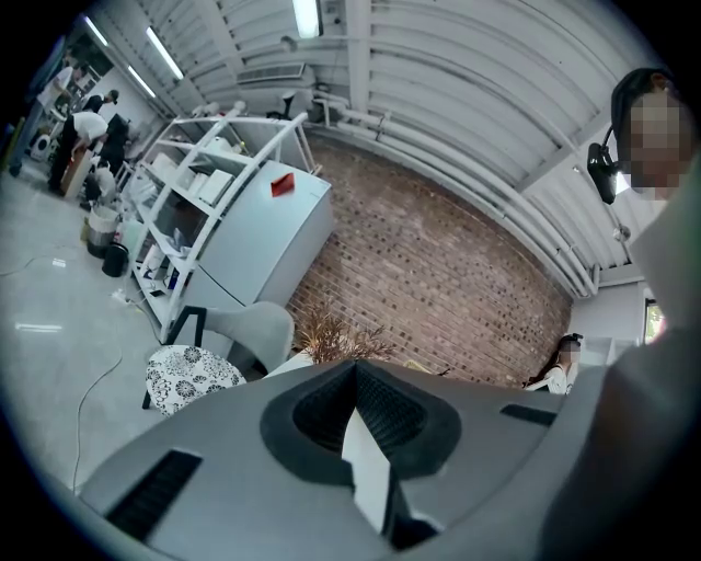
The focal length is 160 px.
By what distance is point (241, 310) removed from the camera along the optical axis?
2.440 feet

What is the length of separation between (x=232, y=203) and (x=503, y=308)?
252.9 cm

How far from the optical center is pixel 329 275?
143.3 cm

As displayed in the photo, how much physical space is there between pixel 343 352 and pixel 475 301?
1.60 metres

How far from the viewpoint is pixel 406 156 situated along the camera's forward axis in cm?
139.2

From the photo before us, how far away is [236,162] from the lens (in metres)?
0.91

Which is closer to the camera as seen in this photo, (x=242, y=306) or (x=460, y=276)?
(x=242, y=306)

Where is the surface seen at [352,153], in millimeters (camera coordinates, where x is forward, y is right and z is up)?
(1629, -13, 1416)

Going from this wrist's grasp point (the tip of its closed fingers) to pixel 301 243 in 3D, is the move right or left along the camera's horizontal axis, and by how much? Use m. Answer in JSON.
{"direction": "left", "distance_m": 0.333}

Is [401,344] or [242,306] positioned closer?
[242,306]

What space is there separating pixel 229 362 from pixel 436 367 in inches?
62.94

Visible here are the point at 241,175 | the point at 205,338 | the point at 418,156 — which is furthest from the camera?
the point at 418,156

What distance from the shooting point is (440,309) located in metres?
1.37

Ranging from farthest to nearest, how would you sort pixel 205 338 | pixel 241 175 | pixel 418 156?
1. pixel 418 156
2. pixel 241 175
3. pixel 205 338

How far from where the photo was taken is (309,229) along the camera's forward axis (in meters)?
0.99

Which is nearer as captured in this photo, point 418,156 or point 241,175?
point 241,175

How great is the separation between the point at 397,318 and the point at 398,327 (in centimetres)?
7.7

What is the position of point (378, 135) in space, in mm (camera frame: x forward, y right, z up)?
(1344, 251, 1429)

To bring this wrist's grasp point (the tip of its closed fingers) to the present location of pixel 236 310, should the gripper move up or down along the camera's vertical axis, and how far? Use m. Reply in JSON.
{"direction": "down", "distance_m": 0.113}

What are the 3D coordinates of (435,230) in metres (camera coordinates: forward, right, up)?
(1.480, 0.797, 0.460)

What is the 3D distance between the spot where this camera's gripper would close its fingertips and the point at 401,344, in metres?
1.39

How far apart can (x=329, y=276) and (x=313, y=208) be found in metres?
0.67

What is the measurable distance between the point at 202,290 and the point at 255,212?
59.7 cm

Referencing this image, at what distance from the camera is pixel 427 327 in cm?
135.4

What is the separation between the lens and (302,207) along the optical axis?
2.857ft

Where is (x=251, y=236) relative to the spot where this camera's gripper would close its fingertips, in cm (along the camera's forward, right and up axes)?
(74.4, -59.6, 29.5)

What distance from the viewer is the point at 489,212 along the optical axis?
57.12 inches
